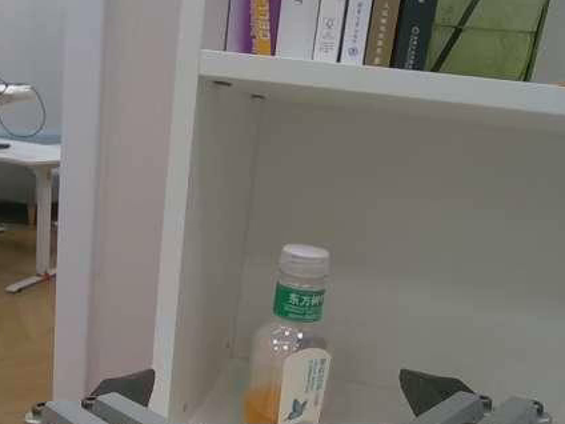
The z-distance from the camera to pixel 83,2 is 65 centimeters.
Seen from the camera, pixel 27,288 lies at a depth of 284 centimeters.
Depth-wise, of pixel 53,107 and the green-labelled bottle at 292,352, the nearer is the green-labelled bottle at 292,352.
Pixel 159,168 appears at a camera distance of 67 centimeters.
